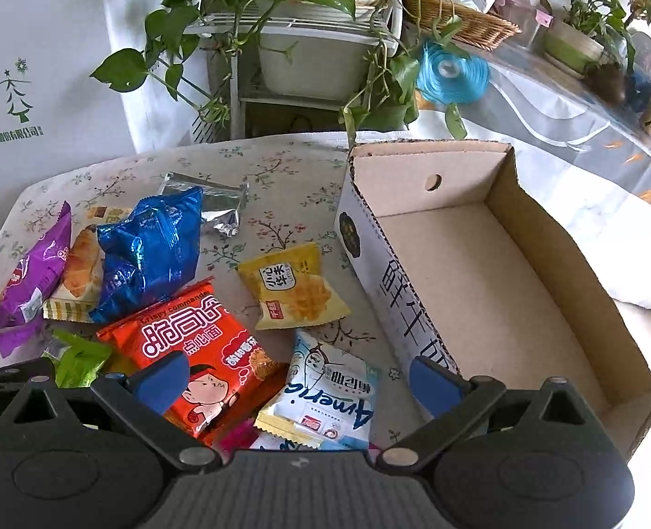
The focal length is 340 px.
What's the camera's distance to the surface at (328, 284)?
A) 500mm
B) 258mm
B)
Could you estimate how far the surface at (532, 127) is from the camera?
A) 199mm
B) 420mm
B)
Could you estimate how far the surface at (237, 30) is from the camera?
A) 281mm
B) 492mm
A)
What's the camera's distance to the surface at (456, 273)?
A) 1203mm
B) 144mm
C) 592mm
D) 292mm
D)
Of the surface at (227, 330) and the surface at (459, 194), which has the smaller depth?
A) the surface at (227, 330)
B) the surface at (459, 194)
A)
